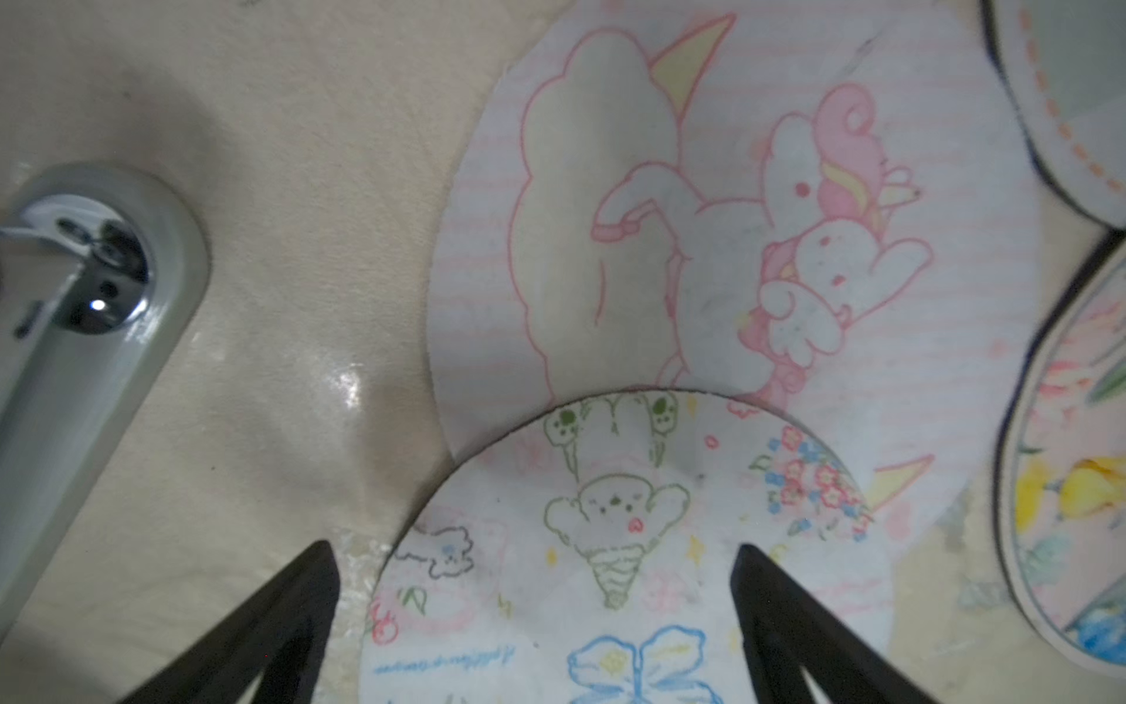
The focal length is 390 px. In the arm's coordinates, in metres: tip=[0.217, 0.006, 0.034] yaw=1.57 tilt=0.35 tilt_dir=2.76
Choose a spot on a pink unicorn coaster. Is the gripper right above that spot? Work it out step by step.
Pink unicorn coaster: pixel (670, 213)
Going straight down, the gripper lands at: (545, 519)
Offset right in the image ≈ 0.034 m
Offset up in the image ≈ 0.080 m
Image right, in the arm's axes = (cos(yaw), sin(yaw)) = (cos(1.57), sin(1.57)) = (0.001, 1.000)
Image up, in the arm's axes = (-sin(yaw), cos(yaw)) = (-1.000, 0.001)
Move = offset right × image right + offset up × image up = 0.034 × (0.001, 1.000) + 0.080 × (-1.000, 0.001) = (-0.080, 0.034) m
Target = tip + move = (0.217, 0.006) + (-0.080, 0.034) = (0.137, 0.040) m
Length of the move = √((-0.080)² + 0.034²) = 0.087 m
Lined up (within 0.02 m)? 0.087 ≥ 0.02, so no
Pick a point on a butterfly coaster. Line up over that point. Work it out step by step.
Butterfly coaster: pixel (610, 530)
Going straight down, the gripper lands at: (545, 519)
Offset right in the image ≈ 0.020 m
Offset up in the image ≈ -0.005 m
Image right, in the arm's axes = (cos(yaw), sin(yaw)) = (cos(1.57), sin(1.57)) = (0.001, 1.000)
Image up, in the arm's axes = (-sin(yaw), cos(yaw)) = (-1.000, 0.001)
Move = offset right × image right + offset up × image up = 0.020 × (0.001, 1.000) + (-0.005) × (-1.000, 0.001) = (0.005, 0.020) m
Target = tip + move = (0.217, 0.006) + (0.005, 0.020) = (0.222, 0.026) m
Length of the move = √(0.005² + 0.020²) = 0.021 m
Lined up before the move (within 0.02 m)? 0.021 ≥ 0.02, so no
